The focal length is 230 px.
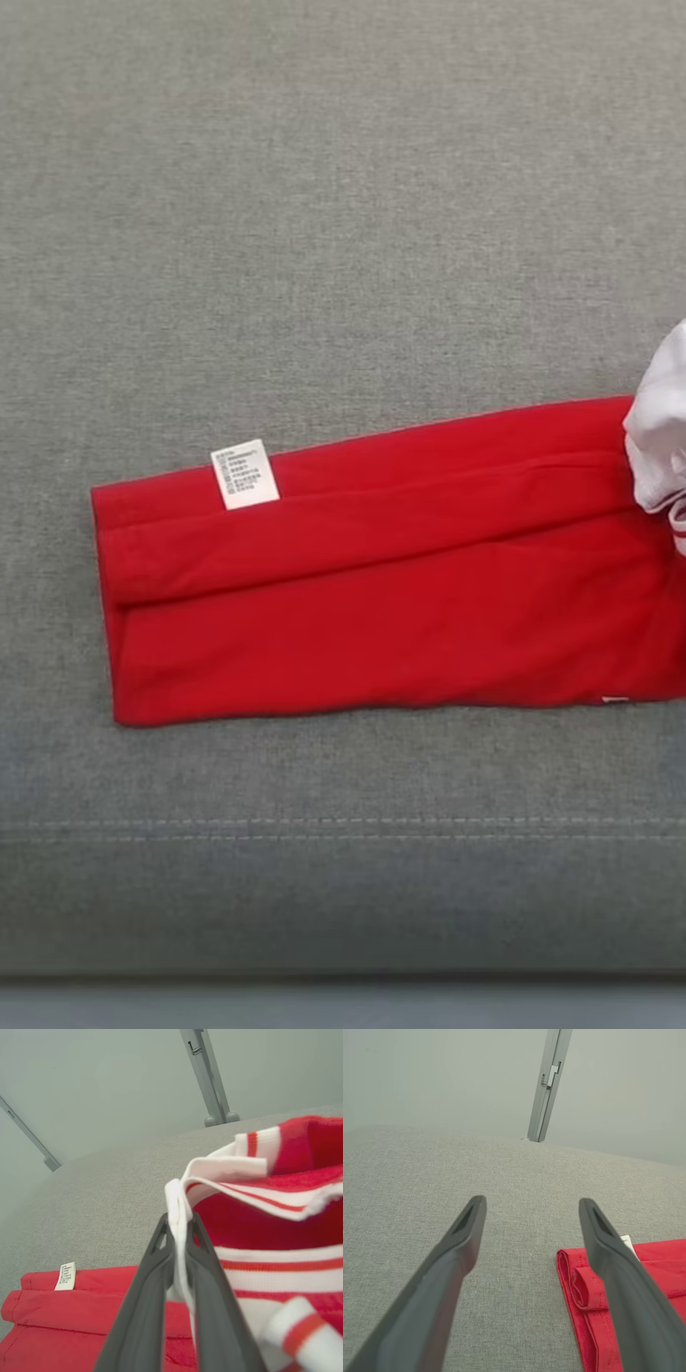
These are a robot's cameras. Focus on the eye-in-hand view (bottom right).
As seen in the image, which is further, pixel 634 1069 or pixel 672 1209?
pixel 634 1069

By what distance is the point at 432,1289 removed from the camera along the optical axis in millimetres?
65

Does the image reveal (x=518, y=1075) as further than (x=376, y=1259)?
Yes

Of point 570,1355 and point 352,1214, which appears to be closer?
point 570,1355

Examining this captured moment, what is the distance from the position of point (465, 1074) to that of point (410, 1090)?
0.171m

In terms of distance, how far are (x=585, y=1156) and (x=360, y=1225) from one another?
391mm

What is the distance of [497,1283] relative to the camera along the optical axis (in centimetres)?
21.0

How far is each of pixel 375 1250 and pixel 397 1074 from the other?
24.50 inches

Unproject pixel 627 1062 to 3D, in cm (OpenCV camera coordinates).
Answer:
(33.0, -40.3, 63.5)

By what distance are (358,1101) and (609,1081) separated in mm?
755

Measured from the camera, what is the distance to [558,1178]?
0.354 m

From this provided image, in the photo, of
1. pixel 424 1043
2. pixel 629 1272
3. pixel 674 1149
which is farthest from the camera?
pixel 674 1149

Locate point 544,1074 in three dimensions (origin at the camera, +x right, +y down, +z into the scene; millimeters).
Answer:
(88, -369, 657)

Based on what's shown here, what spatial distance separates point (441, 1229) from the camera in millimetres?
244

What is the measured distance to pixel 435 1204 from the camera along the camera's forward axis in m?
0.271

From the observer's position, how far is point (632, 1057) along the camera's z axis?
0.628 m

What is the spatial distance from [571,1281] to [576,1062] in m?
0.653

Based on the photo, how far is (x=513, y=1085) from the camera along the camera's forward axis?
0.671 meters

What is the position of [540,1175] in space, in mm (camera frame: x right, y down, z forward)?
(41, -41, 355)

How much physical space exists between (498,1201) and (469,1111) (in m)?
0.518

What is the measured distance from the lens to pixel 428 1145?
1.259 feet

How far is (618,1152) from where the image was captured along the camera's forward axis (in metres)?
0.797

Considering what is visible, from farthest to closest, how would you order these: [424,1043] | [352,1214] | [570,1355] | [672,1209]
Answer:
1. [424,1043]
2. [672,1209]
3. [352,1214]
4. [570,1355]
